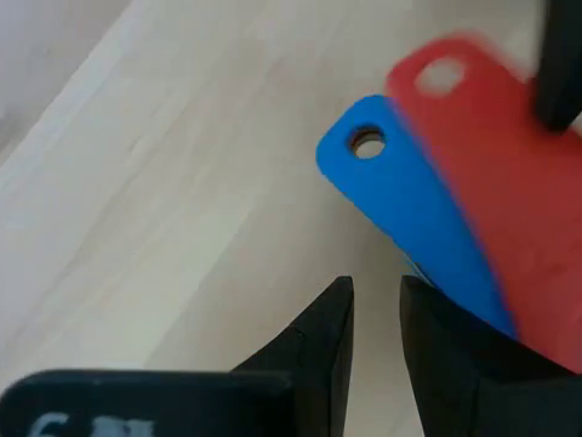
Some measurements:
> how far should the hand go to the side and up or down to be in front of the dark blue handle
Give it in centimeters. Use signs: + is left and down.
-0.3, -3.0
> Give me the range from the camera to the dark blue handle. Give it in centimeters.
10.3
